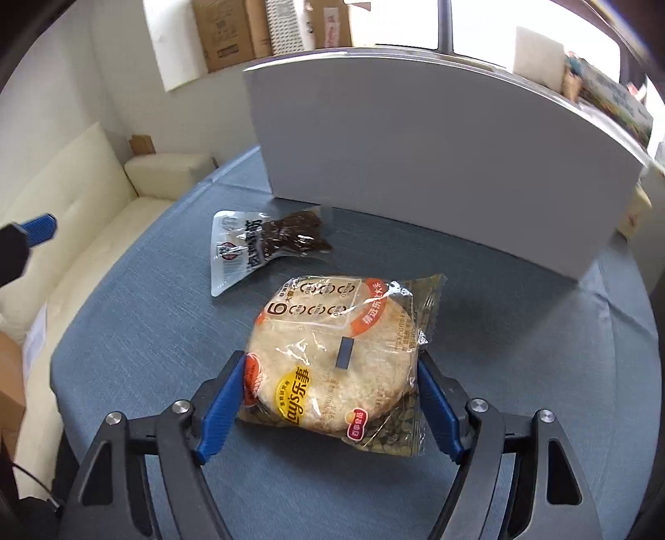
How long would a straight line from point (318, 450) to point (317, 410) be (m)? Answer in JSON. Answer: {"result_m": 0.034}
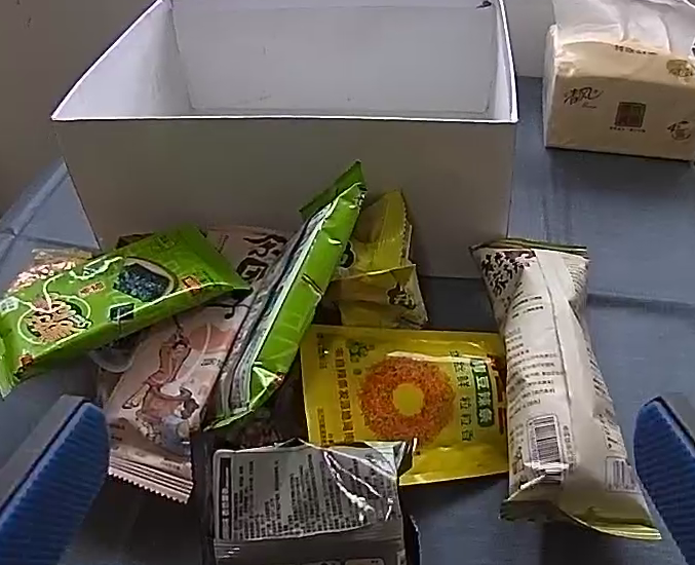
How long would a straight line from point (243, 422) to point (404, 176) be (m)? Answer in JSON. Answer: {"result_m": 0.168}
